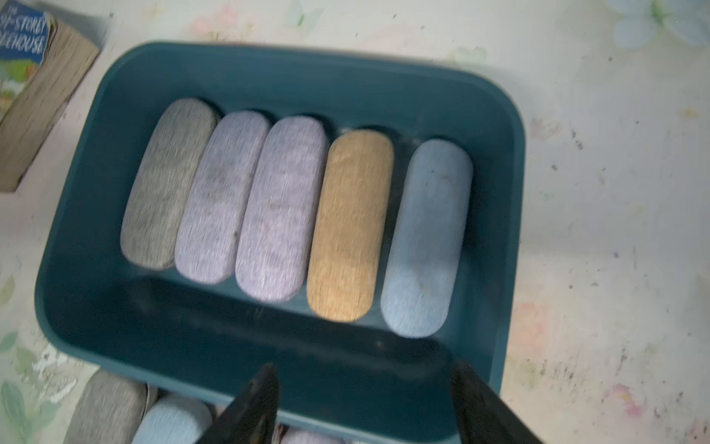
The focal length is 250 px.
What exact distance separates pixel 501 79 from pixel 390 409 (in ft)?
1.003

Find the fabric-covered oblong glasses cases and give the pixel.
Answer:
(276, 208)

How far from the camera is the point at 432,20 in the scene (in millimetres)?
279

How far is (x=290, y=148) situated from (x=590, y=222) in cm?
28.4

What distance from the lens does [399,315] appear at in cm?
20.0

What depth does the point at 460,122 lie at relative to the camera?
0.723 ft

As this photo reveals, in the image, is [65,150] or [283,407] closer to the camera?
[283,407]

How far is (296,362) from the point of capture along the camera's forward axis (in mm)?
221

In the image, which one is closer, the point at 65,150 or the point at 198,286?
the point at 198,286

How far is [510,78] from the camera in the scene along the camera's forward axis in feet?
0.849

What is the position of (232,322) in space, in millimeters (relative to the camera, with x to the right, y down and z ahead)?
(-123, 87, 247)

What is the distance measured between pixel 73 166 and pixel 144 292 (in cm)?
12.0

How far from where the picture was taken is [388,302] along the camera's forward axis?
0.202 meters

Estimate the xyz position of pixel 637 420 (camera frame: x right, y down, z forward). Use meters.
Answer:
(0.233, 0.149, 0.206)

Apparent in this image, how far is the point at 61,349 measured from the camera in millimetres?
186

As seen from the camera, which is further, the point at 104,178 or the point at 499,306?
the point at 104,178

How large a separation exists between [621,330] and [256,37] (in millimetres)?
470

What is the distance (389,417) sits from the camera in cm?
17.4
